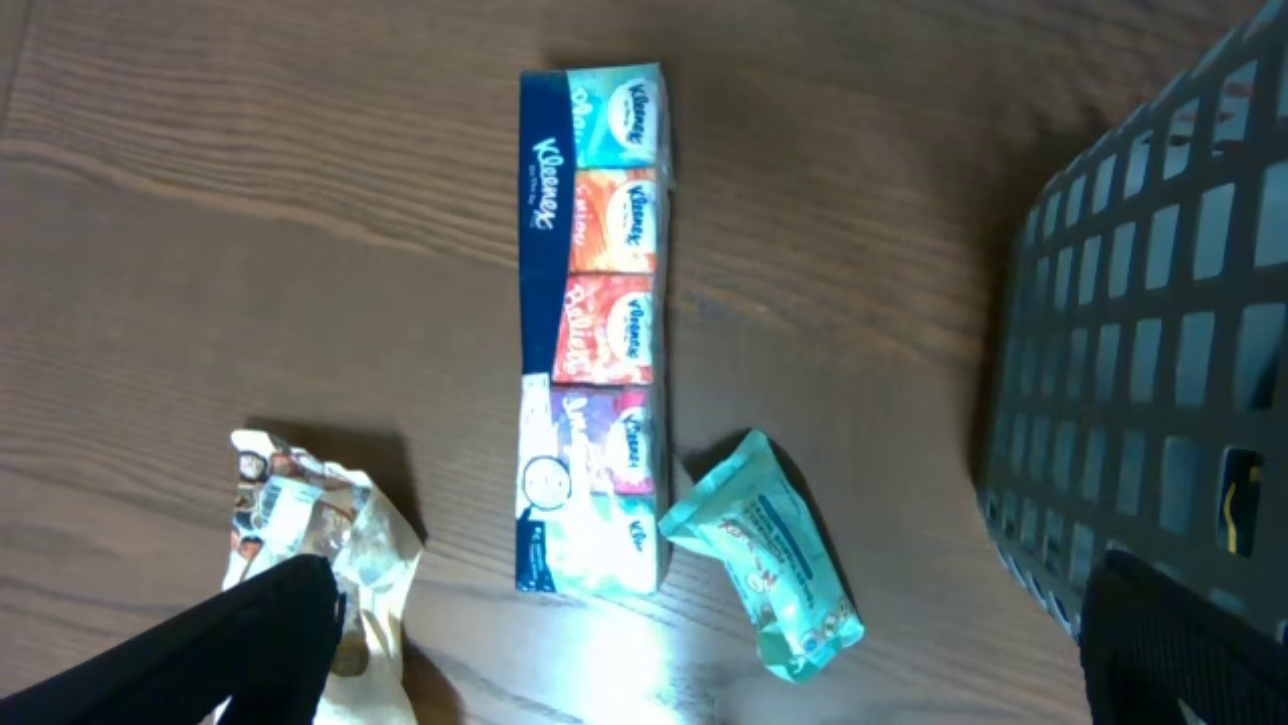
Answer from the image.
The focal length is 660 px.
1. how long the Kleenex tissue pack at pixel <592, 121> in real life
10.4 inches
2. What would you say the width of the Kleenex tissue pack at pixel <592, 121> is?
2.8 inches
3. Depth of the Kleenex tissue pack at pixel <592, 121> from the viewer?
12.9 inches
